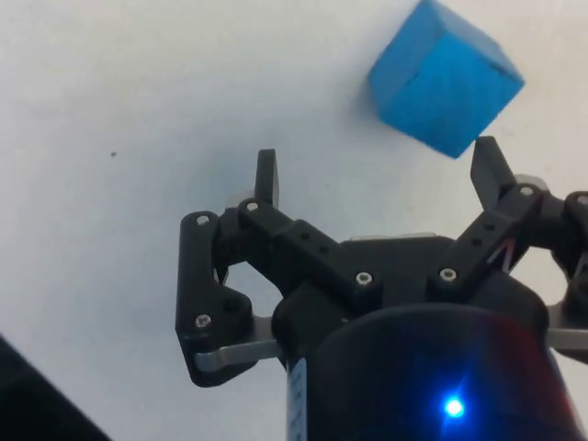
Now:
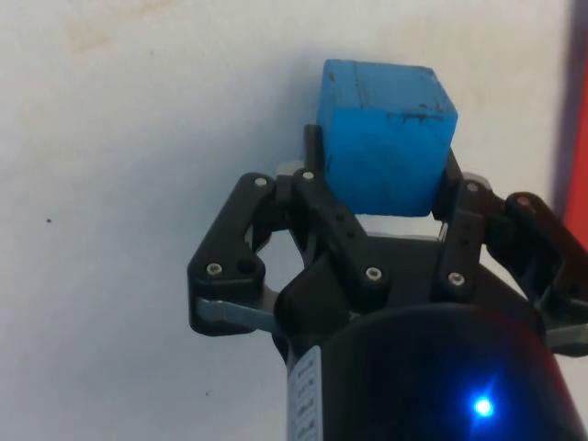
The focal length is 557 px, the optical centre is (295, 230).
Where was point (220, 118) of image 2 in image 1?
[294, 57]
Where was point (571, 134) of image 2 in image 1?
out of view
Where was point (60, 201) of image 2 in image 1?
[125, 136]
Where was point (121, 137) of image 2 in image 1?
[192, 72]
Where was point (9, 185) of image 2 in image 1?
[76, 116]
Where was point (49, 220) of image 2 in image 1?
[113, 154]
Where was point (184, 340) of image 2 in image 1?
[234, 284]
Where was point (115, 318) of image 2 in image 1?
[169, 257]
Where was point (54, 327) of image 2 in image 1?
[109, 263]
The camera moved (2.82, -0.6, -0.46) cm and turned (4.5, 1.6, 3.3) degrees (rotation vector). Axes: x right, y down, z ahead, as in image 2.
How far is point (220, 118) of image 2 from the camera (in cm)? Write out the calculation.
In image 1: (294, 57)
Lens distortion: small
Without the rotation = (294, 57) rotated by (-4.5, -1.6, -3.3) degrees = (270, 105)
Parallax in x = 270 - 220 = 50 px
Pixels from centre = 270 - 295 = -25 px
Depth = (focal length × move right - pixels from centre × move ahead) / parallax = (557 × 2.82 - (-25) × (-0.46)) / 50 = (1570.74 - 11.5) / 50 = 1559.24 / 50 = 31.2 cm
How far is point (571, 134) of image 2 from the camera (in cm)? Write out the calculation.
In image 1: out of view, so can't triangulate
Depth by eye ≈ 33.1 cm
